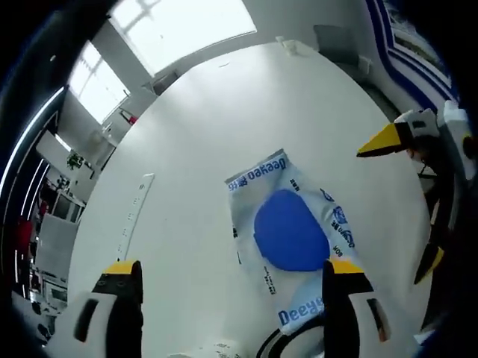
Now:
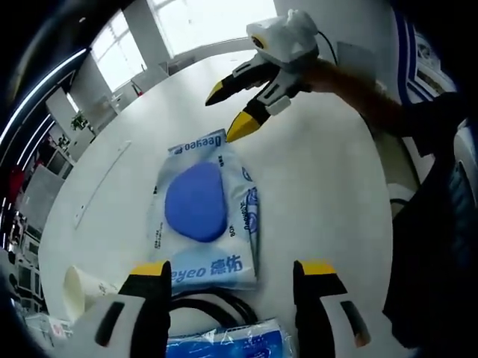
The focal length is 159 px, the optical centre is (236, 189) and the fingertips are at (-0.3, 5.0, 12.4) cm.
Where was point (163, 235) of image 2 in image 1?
[274, 278]
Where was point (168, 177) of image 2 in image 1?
[246, 215]
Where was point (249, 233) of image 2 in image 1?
[353, 250]
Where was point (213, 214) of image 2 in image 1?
[314, 241]
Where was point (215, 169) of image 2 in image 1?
[294, 195]
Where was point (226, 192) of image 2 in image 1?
[315, 216]
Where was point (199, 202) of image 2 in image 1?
[297, 234]
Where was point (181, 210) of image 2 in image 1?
[280, 247]
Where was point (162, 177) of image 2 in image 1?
[239, 216]
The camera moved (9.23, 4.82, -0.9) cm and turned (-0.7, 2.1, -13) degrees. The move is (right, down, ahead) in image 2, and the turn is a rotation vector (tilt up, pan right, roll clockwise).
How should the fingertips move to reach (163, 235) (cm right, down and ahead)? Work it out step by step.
Match in image 1: (274, 278)
Lens distortion: too large to triangulate
Depth ~ 16.1 cm
Right of the camera ~ -8.2 cm
Down from the camera ~ 5.2 cm
From the fingertips = (right, down, depth) - fingertips = (-8.2, 5.2, 16.1) - (-0.3, 5.0, 12.4) = (-7.9, 0.2, 3.7) cm
Between the fingers? no
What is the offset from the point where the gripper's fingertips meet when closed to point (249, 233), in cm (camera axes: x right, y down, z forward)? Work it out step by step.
Match in image 1: (353, 250)
Lens distortion: too large to triangulate
Depth ~ 14.4 cm
Right of the camera ~ 1.2 cm
Down from the camera ~ 4.2 cm
From the fingertips = (right, down, depth) - fingertips = (1.2, 4.2, 14.4) - (-0.3, 5.0, 12.4) = (1.5, -0.8, 2.0) cm
Between the fingers? no
